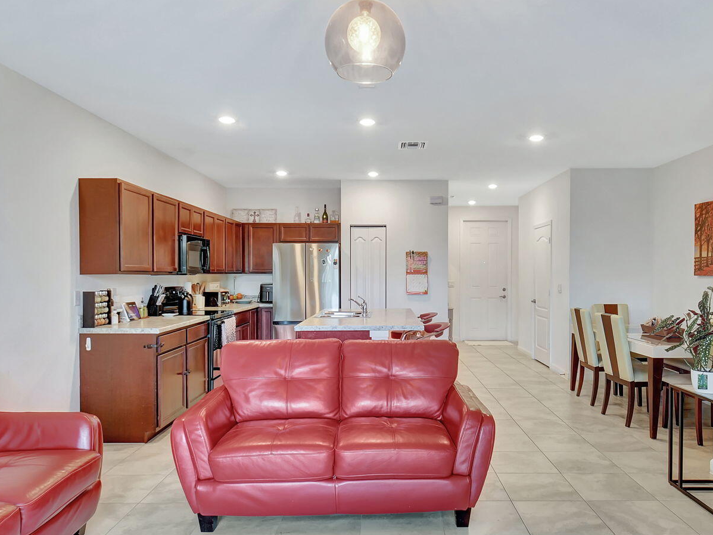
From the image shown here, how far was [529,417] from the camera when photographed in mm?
4652

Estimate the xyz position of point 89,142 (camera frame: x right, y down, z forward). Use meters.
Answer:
(-2.13, -1.00, 4.42)

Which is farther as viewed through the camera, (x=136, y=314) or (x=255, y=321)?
(x=255, y=321)

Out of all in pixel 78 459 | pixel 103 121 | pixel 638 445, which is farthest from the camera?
pixel 103 121

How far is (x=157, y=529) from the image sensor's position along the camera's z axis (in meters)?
2.78

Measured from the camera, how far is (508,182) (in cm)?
714

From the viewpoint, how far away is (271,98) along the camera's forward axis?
393 cm

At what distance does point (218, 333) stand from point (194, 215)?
131cm

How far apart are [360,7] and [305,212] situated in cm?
614

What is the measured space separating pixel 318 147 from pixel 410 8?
2.91 m

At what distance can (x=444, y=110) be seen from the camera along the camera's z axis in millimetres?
4112

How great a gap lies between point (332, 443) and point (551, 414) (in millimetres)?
2917

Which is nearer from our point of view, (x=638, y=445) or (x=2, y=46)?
(x=2, y=46)

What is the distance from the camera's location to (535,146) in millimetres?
5121

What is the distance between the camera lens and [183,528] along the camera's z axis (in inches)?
110

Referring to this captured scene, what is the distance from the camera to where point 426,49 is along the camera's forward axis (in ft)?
9.86

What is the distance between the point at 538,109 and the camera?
401cm

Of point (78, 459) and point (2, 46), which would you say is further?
point (2, 46)

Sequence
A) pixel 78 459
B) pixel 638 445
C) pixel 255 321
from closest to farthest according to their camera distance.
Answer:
pixel 78 459, pixel 638 445, pixel 255 321

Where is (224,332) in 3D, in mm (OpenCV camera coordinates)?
(-1395, 710, 5684)

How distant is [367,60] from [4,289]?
294cm

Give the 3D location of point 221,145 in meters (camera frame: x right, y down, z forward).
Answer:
(-1.33, -1.22, 5.39)

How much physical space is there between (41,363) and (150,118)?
210cm
